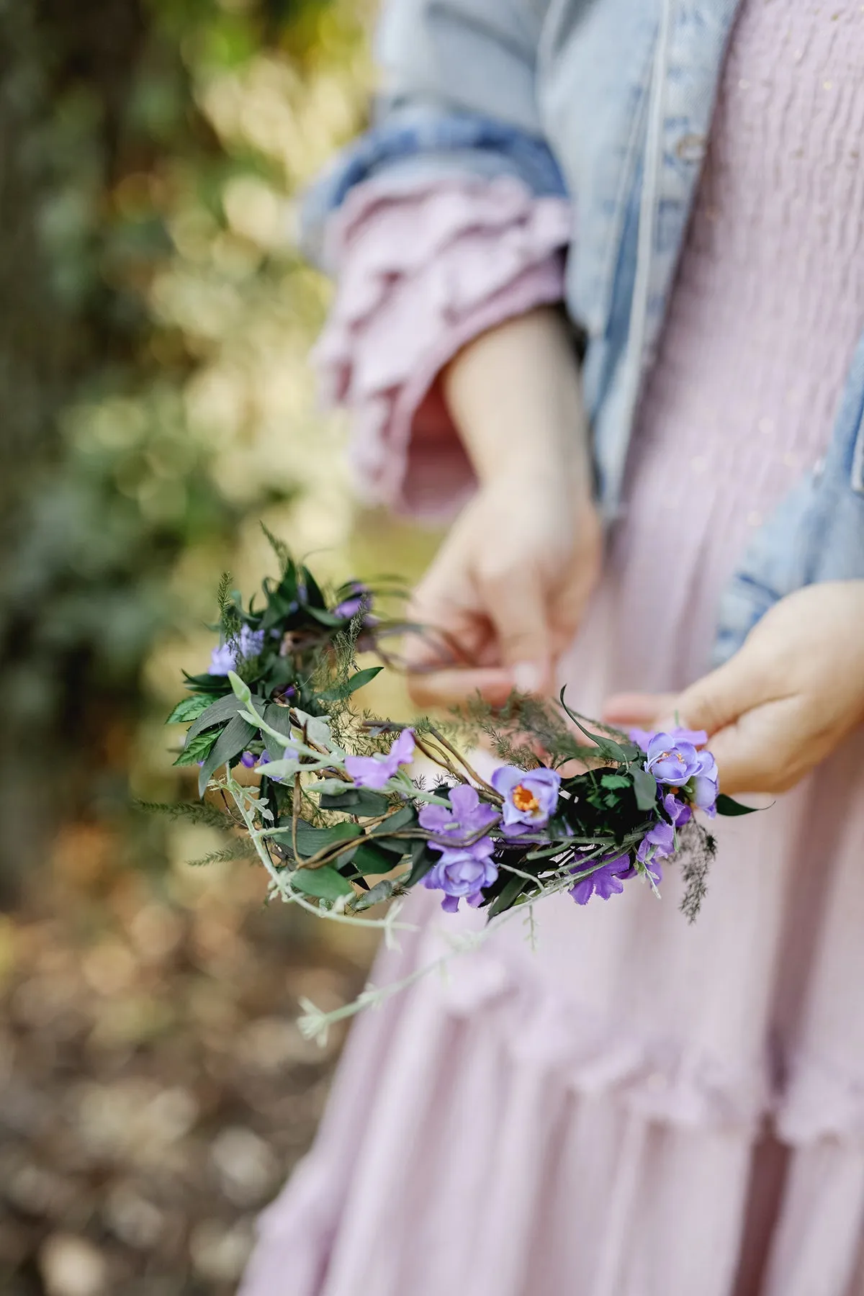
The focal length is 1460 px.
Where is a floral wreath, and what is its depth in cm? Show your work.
Pixel: (402, 818)
Endpoints: (173, 709), (708, 860)
Size in pixels = √((708 - 173)² + (860 - 709)²) = 556 px
Actual size ≈ 20.2 cm
Distance = focal length × actual size / size in pixels = 1460 × 20.2 / 556 = 53.0 cm
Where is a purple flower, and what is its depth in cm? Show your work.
Pixel: (463, 874)
Endpoints: (441, 902), (492, 847)
Size in pixels = √((492 - 441)² + (902 - 847)²) = 75 px
Actual size ≈ 2.7 cm
Distance = focal length × actual size / size in pixels = 1460 × 2.7 / 75 = 52.6 cm
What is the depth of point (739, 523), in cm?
71.7
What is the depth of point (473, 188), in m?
0.760
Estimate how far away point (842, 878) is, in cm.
69.9
